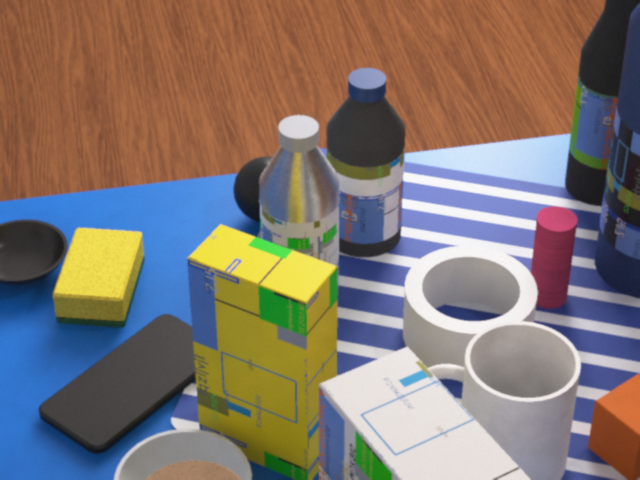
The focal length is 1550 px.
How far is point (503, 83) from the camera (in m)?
3.051
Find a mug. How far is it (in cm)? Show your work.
Position in the image: (521, 374)
Edge pixels: (478, 333), (570, 432)
Size in the image = √((570 − 478)² + (432 − 333)²) = 135 px
True size ≈ 9.4 cm
Depth = focal length × true size ÷ size in the image = 1550 × 9.4 ÷ 135 = 107.9 cm
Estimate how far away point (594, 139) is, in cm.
131.4
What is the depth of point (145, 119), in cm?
295.7
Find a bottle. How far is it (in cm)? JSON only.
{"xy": [368, 166], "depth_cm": 124.1}
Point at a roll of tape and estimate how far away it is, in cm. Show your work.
Position in the image: (462, 284)
Edge pixels: (404, 307), (535, 307)
Size in the image = 535 − 404 = 131 px
True size ≈ 10.0 cm
Depth = focal length × true size ÷ size in the image = 1550 × 10.0 ÷ 131 = 118.3 cm
